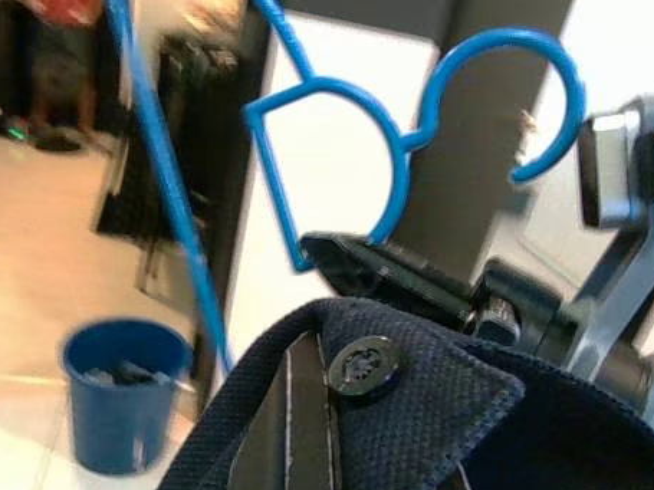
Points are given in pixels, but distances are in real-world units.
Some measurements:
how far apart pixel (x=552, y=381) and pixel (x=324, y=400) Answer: Somewhere around 4.0 cm.
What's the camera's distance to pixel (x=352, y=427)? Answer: Roughly 7.3 cm.
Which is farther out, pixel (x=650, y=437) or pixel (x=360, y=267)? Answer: I think pixel (x=360, y=267).
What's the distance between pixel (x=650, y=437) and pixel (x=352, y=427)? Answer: About 5.5 cm.
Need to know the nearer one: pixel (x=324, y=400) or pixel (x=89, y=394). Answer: Pixel (x=324, y=400), by the look of it.
